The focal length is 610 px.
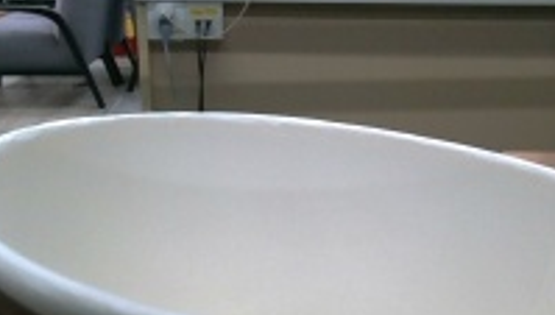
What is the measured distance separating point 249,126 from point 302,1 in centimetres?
130.2

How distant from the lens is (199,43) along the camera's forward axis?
140.3cm

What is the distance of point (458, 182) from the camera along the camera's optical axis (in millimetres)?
118

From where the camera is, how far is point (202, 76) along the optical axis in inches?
56.25

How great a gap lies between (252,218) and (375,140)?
32mm

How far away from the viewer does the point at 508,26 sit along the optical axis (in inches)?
57.79

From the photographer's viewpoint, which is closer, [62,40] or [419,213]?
[419,213]

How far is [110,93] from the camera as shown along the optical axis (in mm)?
3419

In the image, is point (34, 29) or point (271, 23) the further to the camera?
point (34, 29)

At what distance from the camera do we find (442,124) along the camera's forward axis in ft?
5.056

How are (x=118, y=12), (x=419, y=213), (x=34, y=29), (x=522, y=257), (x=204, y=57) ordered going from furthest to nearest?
(x=118, y=12) > (x=34, y=29) > (x=204, y=57) > (x=419, y=213) > (x=522, y=257)

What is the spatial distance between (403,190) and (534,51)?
1506mm

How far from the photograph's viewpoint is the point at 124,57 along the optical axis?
364.3 cm

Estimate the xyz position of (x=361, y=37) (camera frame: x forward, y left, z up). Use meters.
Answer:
(1.450, -0.192, 0.276)

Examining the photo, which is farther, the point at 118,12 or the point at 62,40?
the point at 118,12

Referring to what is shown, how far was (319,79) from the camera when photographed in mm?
1475

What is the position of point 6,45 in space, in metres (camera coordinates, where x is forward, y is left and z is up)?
(2.994, 1.350, 0.555)

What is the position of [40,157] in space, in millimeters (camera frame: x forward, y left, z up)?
(94, 38, 0)

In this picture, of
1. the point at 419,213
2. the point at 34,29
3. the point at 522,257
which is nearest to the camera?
the point at 522,257

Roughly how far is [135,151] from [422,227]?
59 mm

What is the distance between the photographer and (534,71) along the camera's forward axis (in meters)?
1.510

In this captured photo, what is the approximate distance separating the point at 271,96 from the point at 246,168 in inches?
53.09

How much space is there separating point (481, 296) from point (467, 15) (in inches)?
56.93
